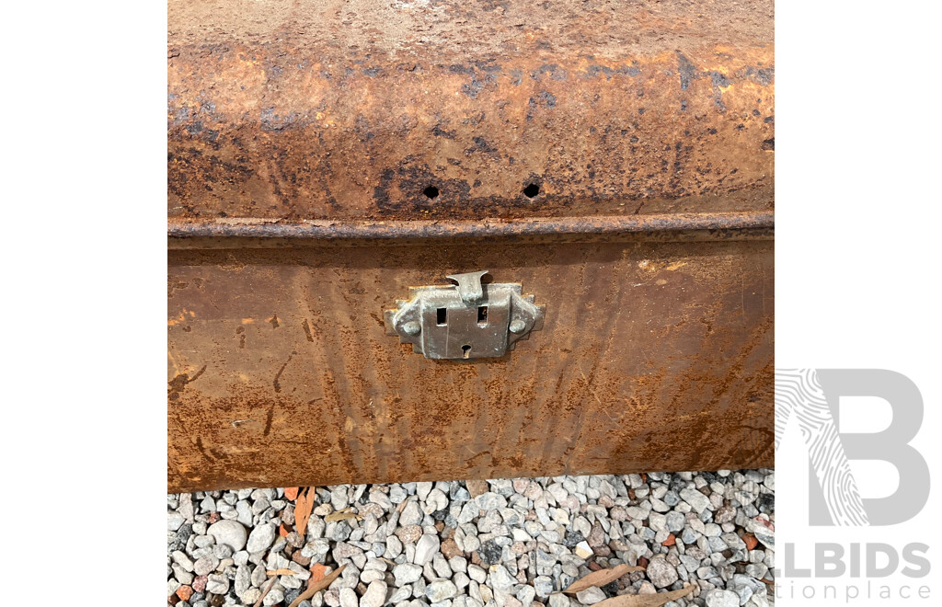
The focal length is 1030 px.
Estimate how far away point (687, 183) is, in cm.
57.8
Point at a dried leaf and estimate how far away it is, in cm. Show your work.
Location: (646, 599)
Edge pixels: (592, 606), (696, 587)
Apparent span = sqrt((696 - 592)**2 + (606 - 587)**2) = 106 px
Physical span ~ 8.0 cm
Depth = focal length * physical span / apparent span = 1030 * 8.0 / 106 = 77.7 cm
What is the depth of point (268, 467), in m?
0.79
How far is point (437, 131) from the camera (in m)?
0.55
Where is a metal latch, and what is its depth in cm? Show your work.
Location: (464, 317)
Edge pixels: (386, 323), (545, 312)
Apparent span = sqrt((545 - 386)**2 + (323 - 312)**2) = 159 px
Physical span ~ 9.8 cm
Depth = focal length * physical span / apparent span = 1030 * 9.8 / 159 = 63.5 cm
